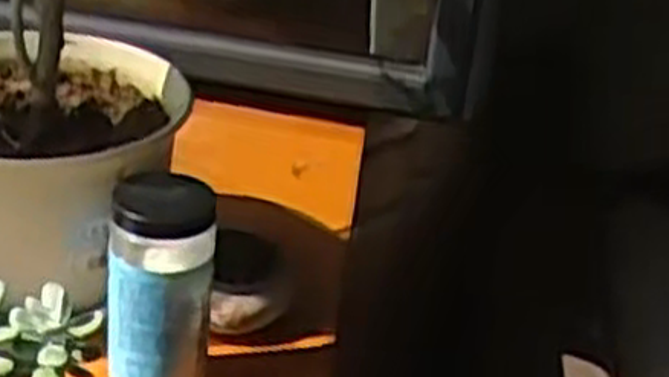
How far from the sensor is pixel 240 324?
794mm

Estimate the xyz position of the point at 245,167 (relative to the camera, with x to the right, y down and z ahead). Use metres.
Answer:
(-0.077, -0.018, 0.995)

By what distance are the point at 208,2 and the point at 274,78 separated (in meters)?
0.233

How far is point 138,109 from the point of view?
32.53 inches

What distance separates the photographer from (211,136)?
1034mm

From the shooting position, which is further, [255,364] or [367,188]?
[367,188]

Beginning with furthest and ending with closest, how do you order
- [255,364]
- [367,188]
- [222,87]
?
[367,188]
[222,87]
[255,364]

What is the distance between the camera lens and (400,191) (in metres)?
1.247

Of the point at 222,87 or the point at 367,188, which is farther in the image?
the point at 367,188

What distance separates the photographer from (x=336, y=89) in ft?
3.517

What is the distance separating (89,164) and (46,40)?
0.097 metres

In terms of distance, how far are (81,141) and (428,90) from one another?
37.3cm

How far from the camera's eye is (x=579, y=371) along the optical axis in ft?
4.282

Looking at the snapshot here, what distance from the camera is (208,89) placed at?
1082mm

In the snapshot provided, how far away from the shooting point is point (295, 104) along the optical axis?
3.579 ft

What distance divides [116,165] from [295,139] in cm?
36.0

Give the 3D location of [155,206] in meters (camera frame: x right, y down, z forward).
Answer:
(-0.103, 0.011, 0.669)

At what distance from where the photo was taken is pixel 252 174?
3.246 ft

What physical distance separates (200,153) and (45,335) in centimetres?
45.3

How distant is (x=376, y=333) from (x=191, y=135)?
1.439 ft

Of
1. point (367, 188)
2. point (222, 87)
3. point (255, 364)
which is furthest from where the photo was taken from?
point (367, 188)

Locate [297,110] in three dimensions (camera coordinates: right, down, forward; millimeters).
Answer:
(-35, -73, 1097)
